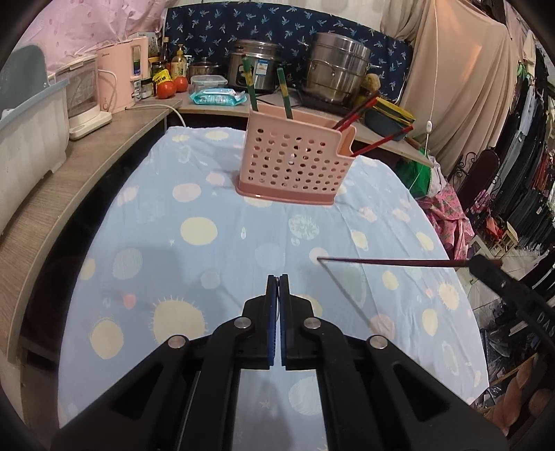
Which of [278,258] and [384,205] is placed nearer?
[278,258]

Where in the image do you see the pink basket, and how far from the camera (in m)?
(295, 163), 0.321 m

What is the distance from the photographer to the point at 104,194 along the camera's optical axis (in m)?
0.31

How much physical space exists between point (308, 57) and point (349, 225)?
31.81 inches

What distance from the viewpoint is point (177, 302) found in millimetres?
211

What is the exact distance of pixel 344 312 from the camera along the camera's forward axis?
0.25 metres

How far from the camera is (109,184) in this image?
324 mm

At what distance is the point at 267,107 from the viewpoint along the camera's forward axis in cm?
30.5

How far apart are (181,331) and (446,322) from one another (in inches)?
15.91

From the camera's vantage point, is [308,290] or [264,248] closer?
[308,290]

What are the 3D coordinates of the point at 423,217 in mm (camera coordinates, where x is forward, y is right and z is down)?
(458, 374, -21)

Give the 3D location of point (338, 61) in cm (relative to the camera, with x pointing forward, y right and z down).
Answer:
(65.3, 24.5, -66.5)

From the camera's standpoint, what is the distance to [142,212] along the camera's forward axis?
0.28m

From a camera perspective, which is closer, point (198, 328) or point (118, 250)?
point (198, 328)

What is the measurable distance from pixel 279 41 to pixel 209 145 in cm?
91.1

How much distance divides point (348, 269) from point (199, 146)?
39.4 cm

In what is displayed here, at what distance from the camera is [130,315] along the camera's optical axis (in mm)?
182

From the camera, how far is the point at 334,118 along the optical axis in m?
0.79
